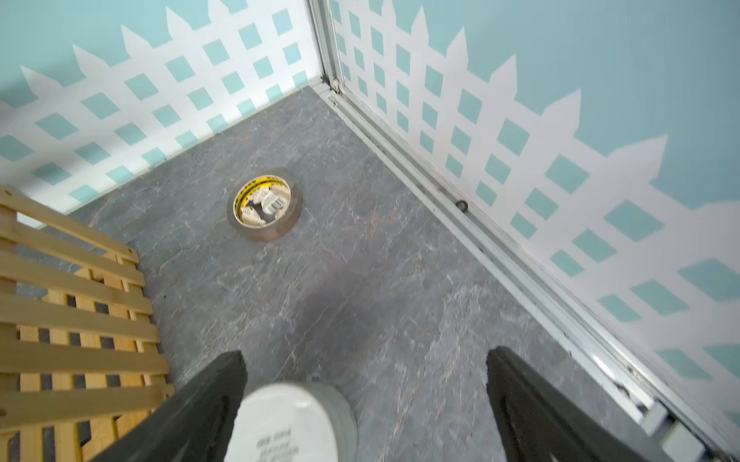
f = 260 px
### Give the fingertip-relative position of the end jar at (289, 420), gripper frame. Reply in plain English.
Estimate: 5.1 cm to the left, 9.7 cm down and 3.6 cm forward.

